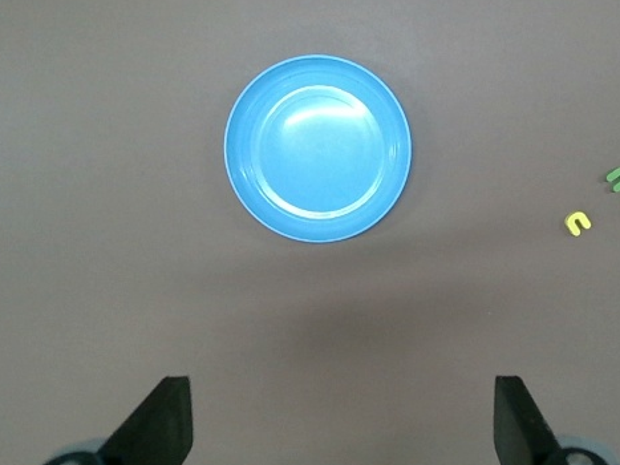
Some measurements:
forward distance from the gripper tips along the gripper's axis to the blue plate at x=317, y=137:
0.40 m.
Up or down in image to aim the gripper at the blue plate:
Up.
side offset from the jaws to the blue plate:
0.05 m to the left.
